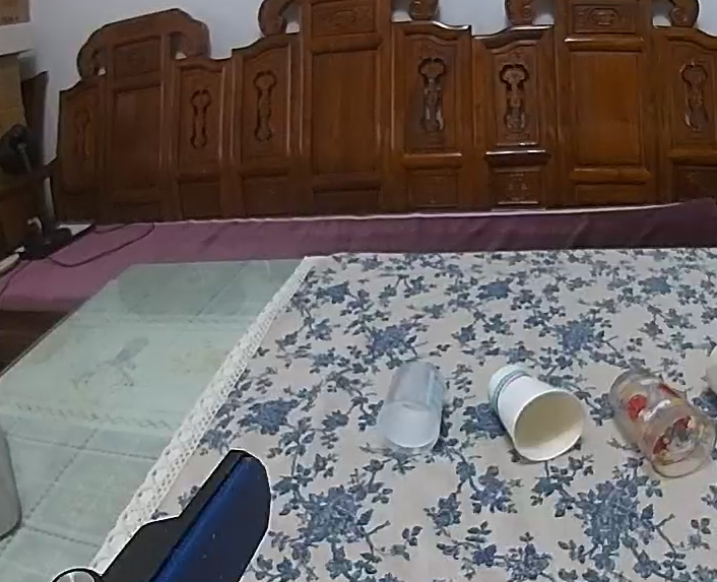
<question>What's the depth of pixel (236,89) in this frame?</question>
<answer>177.9cm.</answer>
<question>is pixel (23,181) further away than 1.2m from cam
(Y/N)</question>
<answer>Y.</answer>
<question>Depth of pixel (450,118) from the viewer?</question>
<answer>162.1cm.</answer>
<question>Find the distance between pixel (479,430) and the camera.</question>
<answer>58.7cm.</answer>
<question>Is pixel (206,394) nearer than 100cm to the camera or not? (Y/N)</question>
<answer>Y.</answer>
